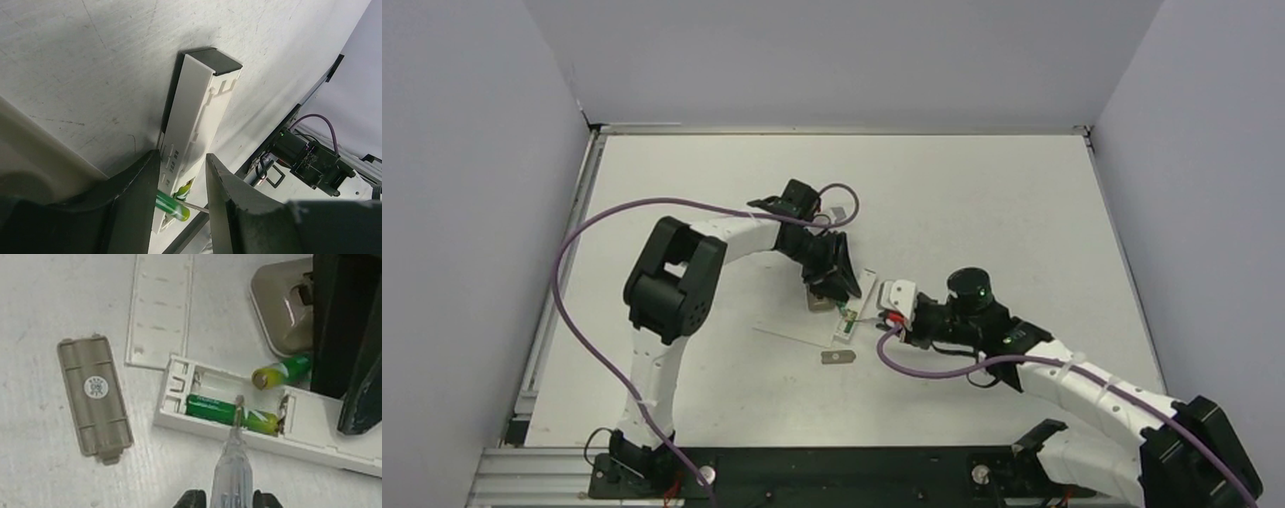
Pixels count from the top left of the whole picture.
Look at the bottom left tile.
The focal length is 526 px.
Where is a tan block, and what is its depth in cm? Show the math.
Pixel: (281, 310)
Endpoints: (280, 262), (283, 357)
Size in the image = sqrt((283 - 280)^2 + (357 - 262)^2) = 95 px
Real size: about 4.9 cm
Distance from the camera = focal length * real size / size in the image = 526 * 4.9 / 95 = 27.1 cm
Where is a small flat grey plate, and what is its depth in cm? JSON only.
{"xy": [96, 394], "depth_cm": 24.4}
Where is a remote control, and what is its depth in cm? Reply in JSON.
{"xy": [374, 447], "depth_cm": 25.6}
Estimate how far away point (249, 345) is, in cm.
27.5
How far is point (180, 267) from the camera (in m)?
0.273
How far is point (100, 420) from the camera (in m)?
0.242
